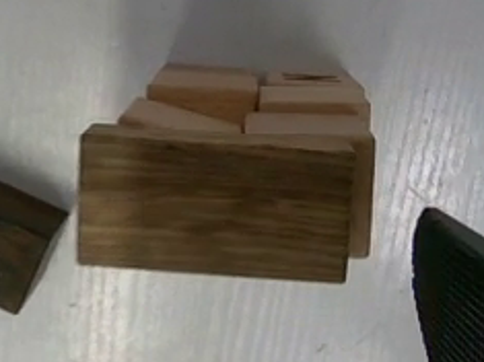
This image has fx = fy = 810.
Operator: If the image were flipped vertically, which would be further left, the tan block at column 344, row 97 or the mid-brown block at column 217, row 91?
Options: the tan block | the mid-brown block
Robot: the mid-brown block
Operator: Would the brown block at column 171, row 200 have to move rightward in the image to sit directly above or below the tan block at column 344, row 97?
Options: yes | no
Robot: yes
